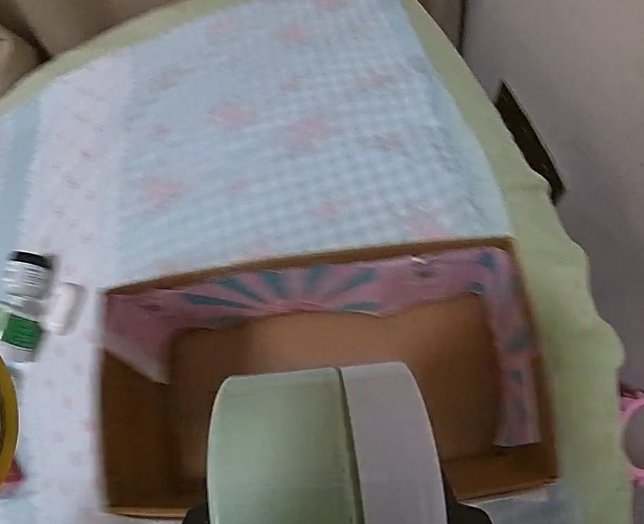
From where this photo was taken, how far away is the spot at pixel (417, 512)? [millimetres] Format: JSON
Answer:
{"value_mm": 66}
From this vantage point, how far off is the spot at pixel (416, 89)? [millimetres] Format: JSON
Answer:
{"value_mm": 458}
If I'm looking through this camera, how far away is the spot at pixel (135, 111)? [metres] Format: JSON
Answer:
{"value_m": 0.514}
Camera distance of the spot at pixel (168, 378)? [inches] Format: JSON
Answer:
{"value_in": 13.9}
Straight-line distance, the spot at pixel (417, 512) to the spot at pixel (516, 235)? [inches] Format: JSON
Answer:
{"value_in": 14.3}
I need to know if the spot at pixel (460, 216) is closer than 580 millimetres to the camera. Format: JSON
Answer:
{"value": true}
